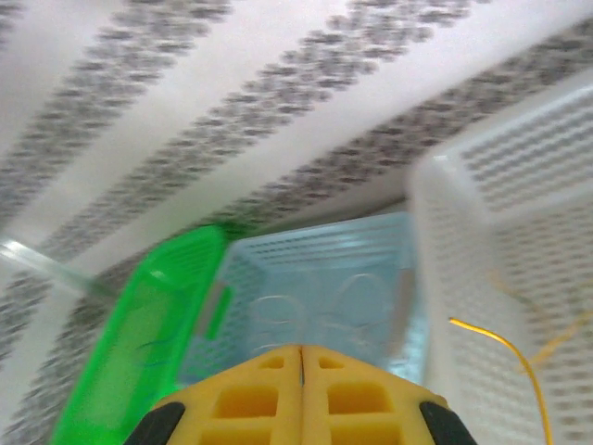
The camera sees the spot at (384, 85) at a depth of 39.4 cm.
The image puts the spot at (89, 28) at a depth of 38.6 cm.
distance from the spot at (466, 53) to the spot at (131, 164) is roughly 46.0 cm
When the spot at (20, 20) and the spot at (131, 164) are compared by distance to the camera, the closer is the spot at (20, 20).
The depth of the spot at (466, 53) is 35.6 cm.
